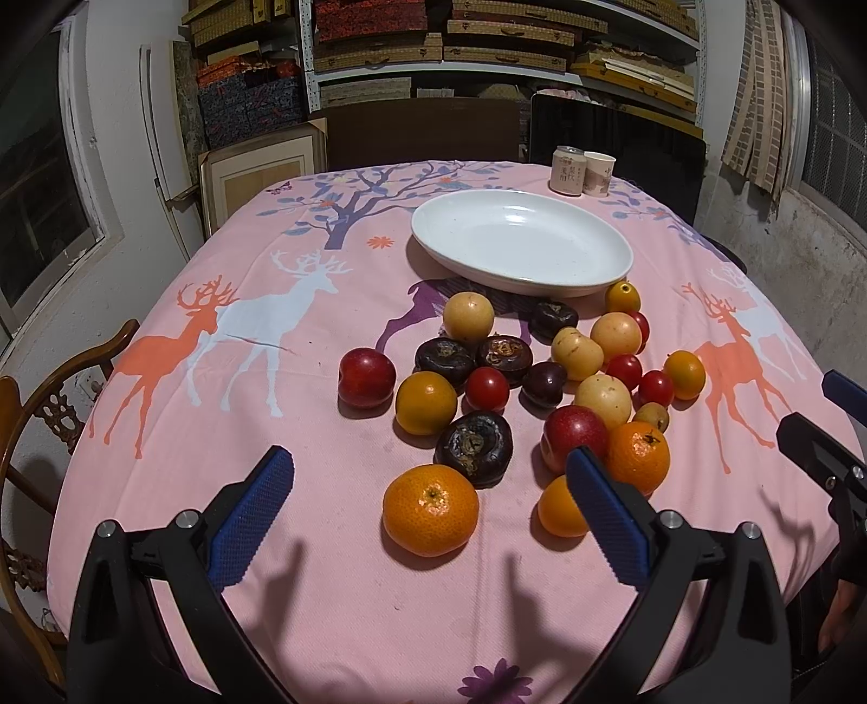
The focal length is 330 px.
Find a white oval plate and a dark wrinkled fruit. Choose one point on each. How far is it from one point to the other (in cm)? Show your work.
White oval plate: at (507, 240), depth: about 38.1 cm
Dark wrinkled fruit: at (474, 445), depth: about 18.2 cm
Difference in the image plane: about 20.4 cm
Depth difference = 38.1 - 18.2 = 19.9 cm
Distance = sqrt(difference in the image plane^2 + depth difference^2) = sqrt(20.4^2 + 19.9^2) = 28.5 cm
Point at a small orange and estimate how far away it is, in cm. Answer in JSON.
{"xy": [639, 458], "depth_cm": 15.0}
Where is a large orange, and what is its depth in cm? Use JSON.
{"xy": [432, 504], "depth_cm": 13.9}
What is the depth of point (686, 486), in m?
0.16
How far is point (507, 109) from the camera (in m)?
1.10
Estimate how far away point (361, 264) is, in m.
0.36
